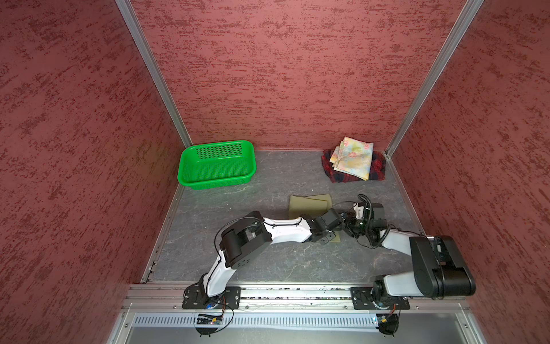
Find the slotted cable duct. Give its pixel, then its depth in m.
(369, 320), 0.718 m
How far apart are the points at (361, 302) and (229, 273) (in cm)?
49.5
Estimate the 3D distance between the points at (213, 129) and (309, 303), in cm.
94.8
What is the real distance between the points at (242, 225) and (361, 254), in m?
0.587
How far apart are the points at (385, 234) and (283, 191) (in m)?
0.548
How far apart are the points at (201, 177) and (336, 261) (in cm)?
77.5
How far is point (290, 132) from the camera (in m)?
1.170
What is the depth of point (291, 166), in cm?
116.6
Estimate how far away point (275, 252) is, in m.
0.863
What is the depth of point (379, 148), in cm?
126.7
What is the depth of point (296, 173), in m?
1.137
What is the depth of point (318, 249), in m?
0.872
